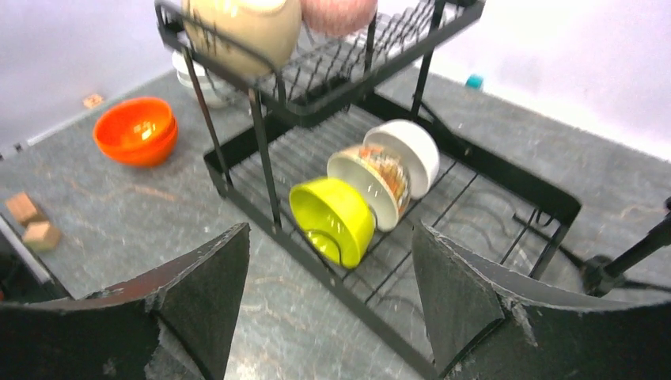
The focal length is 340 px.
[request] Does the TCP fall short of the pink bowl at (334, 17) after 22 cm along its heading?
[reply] yes
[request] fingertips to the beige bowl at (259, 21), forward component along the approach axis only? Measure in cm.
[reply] 21.8 cm
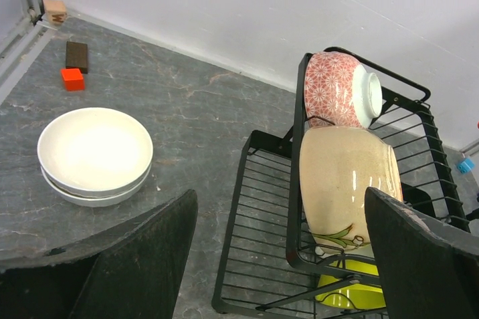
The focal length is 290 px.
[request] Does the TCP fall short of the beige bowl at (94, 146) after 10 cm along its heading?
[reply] yes
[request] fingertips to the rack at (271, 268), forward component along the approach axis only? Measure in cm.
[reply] 7.4 cm
